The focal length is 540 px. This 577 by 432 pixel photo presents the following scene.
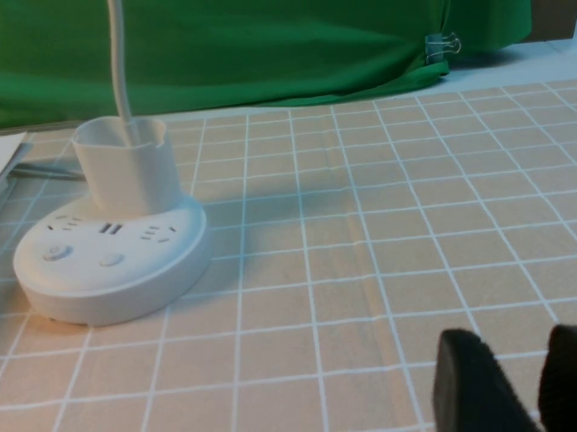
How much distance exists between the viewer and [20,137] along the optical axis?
0.490m

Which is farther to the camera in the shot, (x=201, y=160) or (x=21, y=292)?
(x=201, y=160)

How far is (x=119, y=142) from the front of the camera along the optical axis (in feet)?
1.290

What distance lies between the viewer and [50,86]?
58.6cm

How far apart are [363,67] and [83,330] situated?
41.0cm

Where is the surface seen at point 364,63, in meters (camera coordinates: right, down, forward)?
(0.084, -0.169, 0.606)

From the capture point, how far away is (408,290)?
13.71 inches

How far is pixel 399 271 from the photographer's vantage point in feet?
1.196

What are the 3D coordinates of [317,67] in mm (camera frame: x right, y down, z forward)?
(32, -165, 606)

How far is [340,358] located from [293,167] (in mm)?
224

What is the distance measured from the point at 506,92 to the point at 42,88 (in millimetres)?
490

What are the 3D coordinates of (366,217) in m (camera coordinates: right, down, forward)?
(0.060, 0.001, 0.418)

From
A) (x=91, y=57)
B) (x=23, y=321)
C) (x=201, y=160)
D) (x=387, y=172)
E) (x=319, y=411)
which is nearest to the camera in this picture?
(x=319, y=411)

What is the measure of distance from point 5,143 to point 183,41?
0.669ft

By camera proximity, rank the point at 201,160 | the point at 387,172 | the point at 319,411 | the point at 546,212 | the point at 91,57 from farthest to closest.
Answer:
the point at 91,57 > the point at 201,160 > the point at 387,172 > the point at 546,212 > the point at 319,411

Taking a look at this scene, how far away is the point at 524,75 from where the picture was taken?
0.615 m

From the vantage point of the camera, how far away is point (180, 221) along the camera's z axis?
0.380 meters

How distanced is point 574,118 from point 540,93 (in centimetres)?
6.4

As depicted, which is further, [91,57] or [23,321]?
[91,57]

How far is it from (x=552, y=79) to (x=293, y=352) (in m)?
0.466

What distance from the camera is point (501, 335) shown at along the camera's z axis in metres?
0.311

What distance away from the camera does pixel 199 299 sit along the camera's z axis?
14.19 inches
